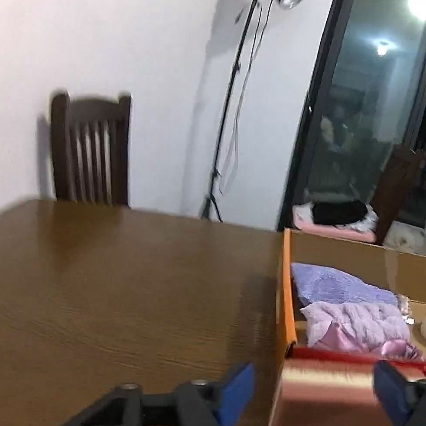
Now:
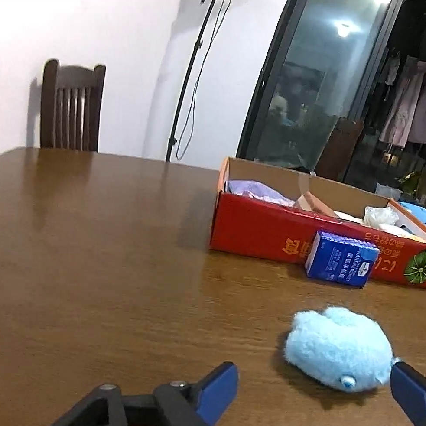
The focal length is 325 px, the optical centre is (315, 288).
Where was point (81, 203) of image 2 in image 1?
[85, 312]
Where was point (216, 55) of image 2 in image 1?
[256, 79]
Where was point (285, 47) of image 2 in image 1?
[330, 69]
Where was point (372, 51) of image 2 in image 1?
[423, 71]
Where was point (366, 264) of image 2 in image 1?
out of view
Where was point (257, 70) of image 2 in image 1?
[302, 94]
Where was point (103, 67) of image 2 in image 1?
[128, 97]
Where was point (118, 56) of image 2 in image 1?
[146, 83]
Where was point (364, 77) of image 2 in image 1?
[416, 99]
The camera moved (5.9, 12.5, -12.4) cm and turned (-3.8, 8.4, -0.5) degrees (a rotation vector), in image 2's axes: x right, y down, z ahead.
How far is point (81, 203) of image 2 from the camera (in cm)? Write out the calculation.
Match in image 1: (85, 312)
Lens distortion: too large to triangulate
Depth ~ 35.5 cm
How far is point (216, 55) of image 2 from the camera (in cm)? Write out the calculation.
Match in image 1: (256, 79)
Lens distortion: too large to triangulate
Depth ~ 141.3 cm
